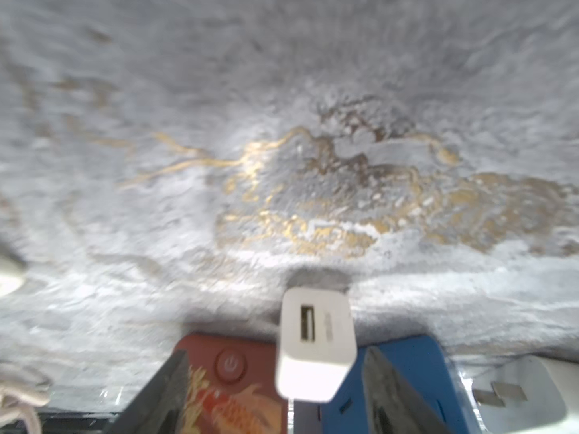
Along the direction of approach, how far does the blue power strip lie ahead of the tips? Report lengths in inches. Leave out the unit.
=> 0.7
Is the white charger block seen at (318,341) sitting left or right of the fingertips?
=> right
Is the blue power strip positioned to the left or right of the gripper in this frame?
=> right
What distance is the white charger block seen at (318,341) from the camera at? Report lengths in inches. Leave out the unit.
=> 3.6
up/down in my cam frame to face the white charger block seen at (318,341)
=> up
